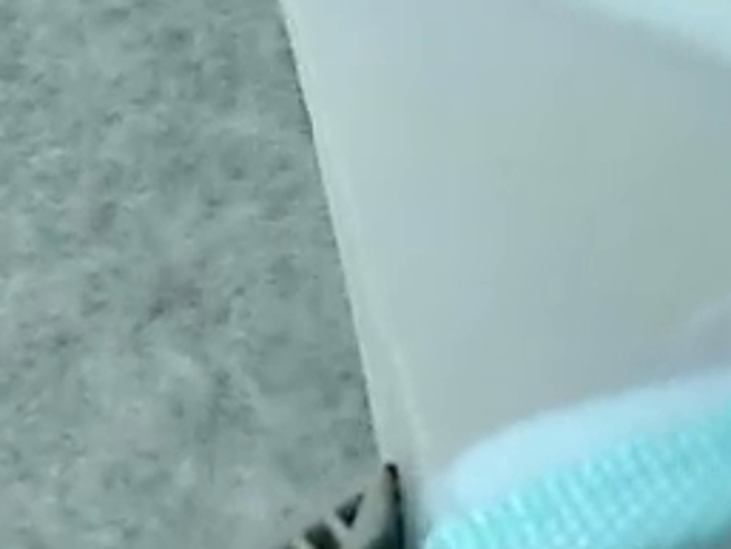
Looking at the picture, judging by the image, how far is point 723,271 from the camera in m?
0.173

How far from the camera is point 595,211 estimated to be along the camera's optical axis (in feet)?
0.604

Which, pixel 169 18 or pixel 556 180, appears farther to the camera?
pixel 169 18

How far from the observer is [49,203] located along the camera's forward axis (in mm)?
233

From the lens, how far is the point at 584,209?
0.185m

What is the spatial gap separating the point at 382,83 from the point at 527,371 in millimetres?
59

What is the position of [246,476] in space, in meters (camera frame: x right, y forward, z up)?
(-0.018, 0.198, -0.031)

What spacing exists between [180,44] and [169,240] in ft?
0.134

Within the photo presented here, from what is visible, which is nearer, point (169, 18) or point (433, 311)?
point (433, 311)

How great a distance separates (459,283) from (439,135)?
0.027 meters

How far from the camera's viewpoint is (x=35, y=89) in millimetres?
246

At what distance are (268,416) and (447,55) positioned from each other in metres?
0.064

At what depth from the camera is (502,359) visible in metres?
0.175

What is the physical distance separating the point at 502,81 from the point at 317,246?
0.040m

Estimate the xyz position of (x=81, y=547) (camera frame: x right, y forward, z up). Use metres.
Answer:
(-0.043, 0.201, -0.041)

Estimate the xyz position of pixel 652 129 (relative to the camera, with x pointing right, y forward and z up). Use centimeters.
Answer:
(4.3, 18.9, 2.2)

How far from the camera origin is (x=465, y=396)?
0.173 metres

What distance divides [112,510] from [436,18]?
0.093 metres

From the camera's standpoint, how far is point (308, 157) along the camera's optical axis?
21.7 cm

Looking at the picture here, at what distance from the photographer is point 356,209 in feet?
0.643
